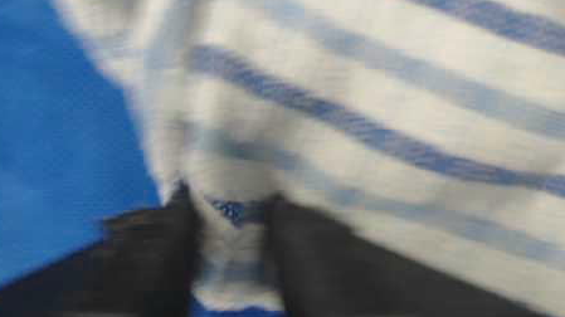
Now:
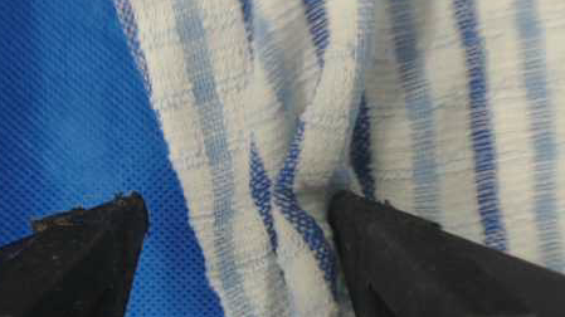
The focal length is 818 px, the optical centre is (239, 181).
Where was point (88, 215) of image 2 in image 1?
on the gripper
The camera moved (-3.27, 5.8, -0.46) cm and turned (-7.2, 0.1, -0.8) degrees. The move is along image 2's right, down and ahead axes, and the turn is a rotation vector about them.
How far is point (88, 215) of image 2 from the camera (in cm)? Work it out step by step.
Match in image 1: it moves with the camera, so can't triangulate
Depth ≈ 13.1 cm
